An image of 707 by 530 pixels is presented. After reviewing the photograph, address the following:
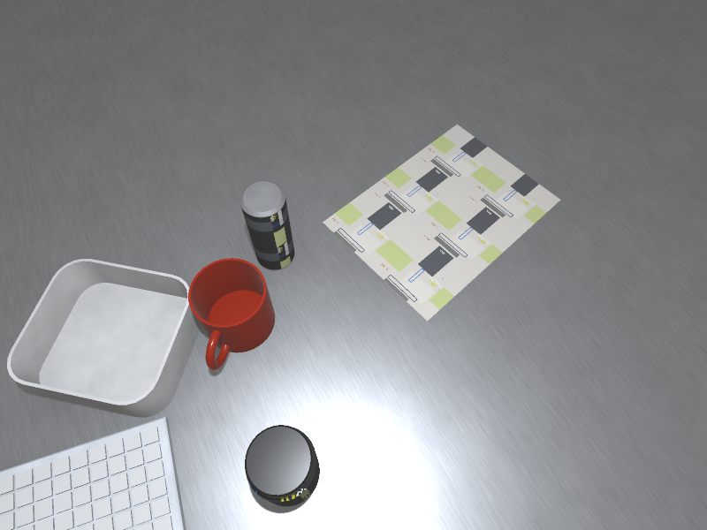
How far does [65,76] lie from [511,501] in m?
0.95

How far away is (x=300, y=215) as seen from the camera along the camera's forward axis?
71.4 centimetres

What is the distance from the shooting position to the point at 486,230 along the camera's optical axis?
0.71m

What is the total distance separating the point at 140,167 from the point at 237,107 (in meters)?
0.19

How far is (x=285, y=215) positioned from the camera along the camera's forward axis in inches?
22.79

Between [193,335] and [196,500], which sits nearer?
[196,500]

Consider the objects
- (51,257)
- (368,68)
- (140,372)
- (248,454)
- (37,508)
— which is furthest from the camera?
(368,68)

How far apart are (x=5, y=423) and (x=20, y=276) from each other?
19.7 centimetres

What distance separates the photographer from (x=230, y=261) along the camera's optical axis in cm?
57.8

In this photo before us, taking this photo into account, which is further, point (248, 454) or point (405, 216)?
point (405, 216)

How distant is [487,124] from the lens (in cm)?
81.2

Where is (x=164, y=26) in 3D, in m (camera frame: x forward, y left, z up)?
(0.921, 0.359, 0.455)

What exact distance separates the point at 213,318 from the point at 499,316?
1.230 ft

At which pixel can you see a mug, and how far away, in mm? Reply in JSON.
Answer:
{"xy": [231, 303], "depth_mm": 637}

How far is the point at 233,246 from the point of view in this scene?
68.5cm

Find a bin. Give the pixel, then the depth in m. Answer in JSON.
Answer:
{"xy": [108, 338], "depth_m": 0.611}

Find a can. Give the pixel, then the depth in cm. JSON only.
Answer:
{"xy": [268, 223], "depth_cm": 56.7}

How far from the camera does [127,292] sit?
0.64m

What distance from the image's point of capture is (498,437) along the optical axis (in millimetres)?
565

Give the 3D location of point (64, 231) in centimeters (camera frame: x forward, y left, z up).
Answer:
(69.1, 41.2, 4.7)
